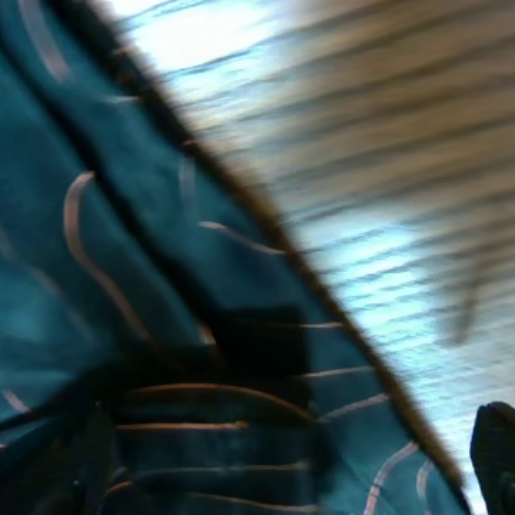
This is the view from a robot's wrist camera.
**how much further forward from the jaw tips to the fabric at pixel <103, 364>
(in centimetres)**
1.4 centimeters

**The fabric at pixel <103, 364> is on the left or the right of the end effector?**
Left

